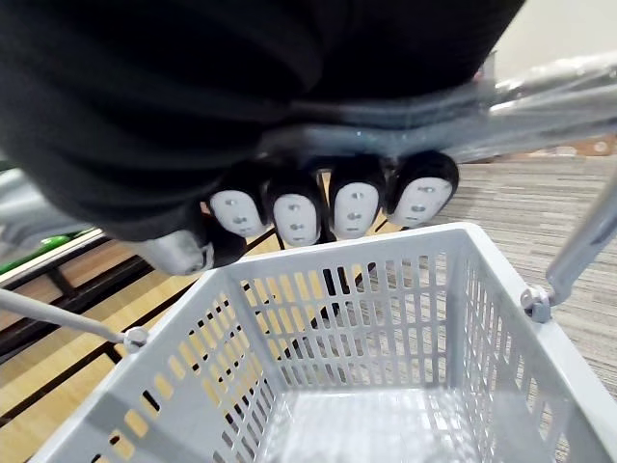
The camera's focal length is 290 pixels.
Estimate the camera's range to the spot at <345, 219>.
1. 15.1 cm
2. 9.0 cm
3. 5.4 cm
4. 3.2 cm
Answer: 2
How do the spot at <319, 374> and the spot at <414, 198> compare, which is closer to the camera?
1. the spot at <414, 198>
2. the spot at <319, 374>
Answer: 1
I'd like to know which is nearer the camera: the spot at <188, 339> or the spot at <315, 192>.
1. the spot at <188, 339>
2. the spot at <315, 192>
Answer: 2
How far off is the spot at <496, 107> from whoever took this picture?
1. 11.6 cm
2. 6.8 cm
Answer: 2
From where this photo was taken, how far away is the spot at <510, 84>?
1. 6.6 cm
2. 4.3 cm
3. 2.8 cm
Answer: 1
